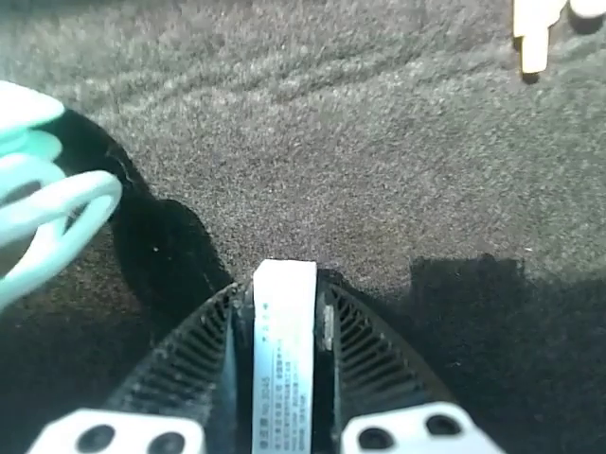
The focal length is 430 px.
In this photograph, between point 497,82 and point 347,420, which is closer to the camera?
point 347,420

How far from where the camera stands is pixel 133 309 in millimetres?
152

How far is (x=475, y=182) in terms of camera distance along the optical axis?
13.5 centimetres

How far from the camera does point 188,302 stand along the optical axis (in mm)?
150

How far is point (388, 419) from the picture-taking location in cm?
7.4

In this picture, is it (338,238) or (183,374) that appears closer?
(183,374)

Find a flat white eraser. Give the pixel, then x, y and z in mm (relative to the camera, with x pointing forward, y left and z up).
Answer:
(282,359), at (117, 4, -38)

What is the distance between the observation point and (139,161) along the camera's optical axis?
139 millimetres

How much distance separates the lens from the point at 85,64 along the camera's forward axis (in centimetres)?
13.2

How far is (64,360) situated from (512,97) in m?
0.176

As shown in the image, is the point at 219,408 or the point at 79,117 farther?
the point at 79,117

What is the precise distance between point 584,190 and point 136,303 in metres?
0.152

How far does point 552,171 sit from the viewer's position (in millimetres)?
134

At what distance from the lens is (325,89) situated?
0.428ft

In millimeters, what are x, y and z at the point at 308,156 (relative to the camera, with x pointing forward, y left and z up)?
(136, -3, 20)

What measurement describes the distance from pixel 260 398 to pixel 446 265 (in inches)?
2.86

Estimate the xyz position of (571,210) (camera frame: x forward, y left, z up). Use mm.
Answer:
(136, -86, 3)
